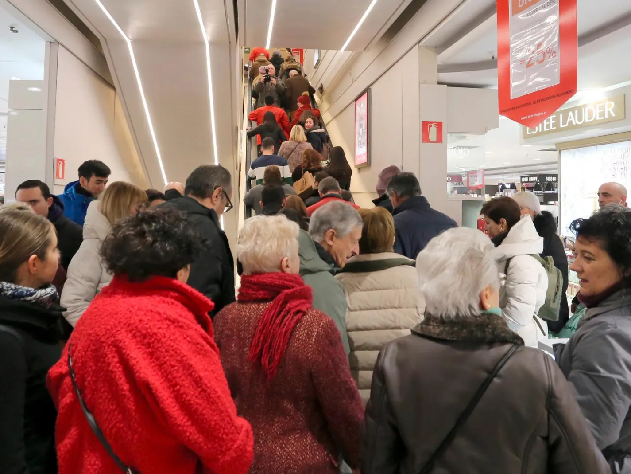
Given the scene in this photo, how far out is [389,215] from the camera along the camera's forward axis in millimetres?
2379

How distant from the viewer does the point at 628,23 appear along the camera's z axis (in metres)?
5.52

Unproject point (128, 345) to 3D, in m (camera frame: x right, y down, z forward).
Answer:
(-0.46, 0.26, 1.26)

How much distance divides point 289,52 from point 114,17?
27.8 ft

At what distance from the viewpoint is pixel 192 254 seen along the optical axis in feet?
4.97

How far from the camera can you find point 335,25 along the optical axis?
6.15 m

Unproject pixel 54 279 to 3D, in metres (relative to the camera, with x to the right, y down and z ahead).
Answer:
(-1.44, 0.23, 2.85)

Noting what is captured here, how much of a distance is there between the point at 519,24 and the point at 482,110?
266cm

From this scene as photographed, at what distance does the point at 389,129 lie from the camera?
687 centimetres

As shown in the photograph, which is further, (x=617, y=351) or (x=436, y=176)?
(x=436, y=176)

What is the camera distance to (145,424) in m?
1.27

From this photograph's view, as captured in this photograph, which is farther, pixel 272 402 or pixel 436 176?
pixel 436 176

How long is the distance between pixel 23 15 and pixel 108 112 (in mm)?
2595

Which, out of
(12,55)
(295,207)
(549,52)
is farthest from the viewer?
(12,55)

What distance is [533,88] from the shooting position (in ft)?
11.1

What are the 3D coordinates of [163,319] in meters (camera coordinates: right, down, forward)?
(-0.38, 0.21, 1.31)

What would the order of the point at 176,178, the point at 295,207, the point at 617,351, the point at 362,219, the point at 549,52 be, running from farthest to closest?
the point at 176,178 → the point at 295,207 → the point at 549,52 → the point at 362,219 → the point at 617,351

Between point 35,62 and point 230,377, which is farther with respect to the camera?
point 35,62

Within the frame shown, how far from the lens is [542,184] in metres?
15.7

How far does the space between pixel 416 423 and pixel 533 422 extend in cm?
28

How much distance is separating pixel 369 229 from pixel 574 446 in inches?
48.1

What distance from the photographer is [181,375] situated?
4.13 ft

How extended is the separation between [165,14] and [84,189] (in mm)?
2615
